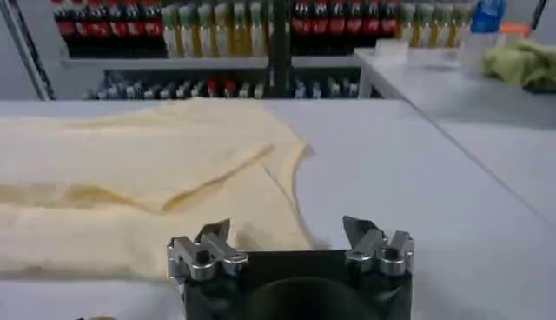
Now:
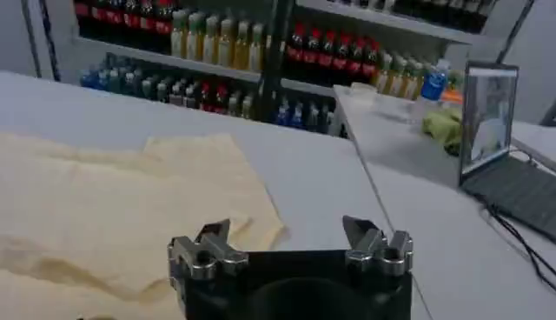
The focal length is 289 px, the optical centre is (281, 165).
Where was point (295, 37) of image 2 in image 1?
[299, 8]
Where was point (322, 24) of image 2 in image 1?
out of view
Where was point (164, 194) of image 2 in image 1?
[165, 213]
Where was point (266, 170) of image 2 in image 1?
[305, 154]
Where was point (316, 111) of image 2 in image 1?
[337, 86]
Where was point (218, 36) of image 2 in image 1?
[214, 25]
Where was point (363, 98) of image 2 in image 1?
[394, 55]
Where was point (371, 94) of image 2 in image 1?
[402, 48]
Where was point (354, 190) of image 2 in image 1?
[437, 157]
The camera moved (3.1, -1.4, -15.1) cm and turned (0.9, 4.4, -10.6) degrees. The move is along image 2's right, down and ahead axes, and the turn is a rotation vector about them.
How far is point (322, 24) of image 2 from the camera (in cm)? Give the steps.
In image 1: out of view, so can't triangulate
Depth ≈ 149.7 cm
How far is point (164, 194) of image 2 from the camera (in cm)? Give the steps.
In image 1: (165, 213)
Lens distortion: small
With the camera's turn undone = (165, 213) rotated by (-0.9, -4.4, 10.6) degrees = (131, 194)
Shift in x = 131 - 164 = -33 px
Pixels from centre = 131 - 281 = -150 px
Depth = (focal length * move right - pixels from centre * move ahead) / shift = (289 * 3.1 - (-150) * (-15.1)) / (-33) = (895.9 - 2265) / (-33) = -1369.1 / (-33) = 41.5 cm
